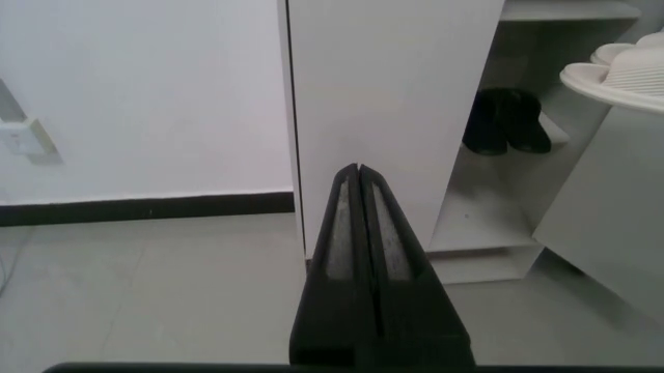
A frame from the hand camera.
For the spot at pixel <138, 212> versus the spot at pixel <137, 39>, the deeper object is the spot at pixel <138, 212>.
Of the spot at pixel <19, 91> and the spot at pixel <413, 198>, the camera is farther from the spot at pixel <19, 91>.
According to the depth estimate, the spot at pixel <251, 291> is 69.1 centimeters from the camera.
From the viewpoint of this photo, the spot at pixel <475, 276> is 70.6 centimeters away.
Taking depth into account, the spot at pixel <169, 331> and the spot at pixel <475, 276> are 61.3 centimeters apart.
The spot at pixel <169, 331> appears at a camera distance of 63.0 centimeters.
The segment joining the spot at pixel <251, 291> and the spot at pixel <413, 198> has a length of 38.8 centimeters.
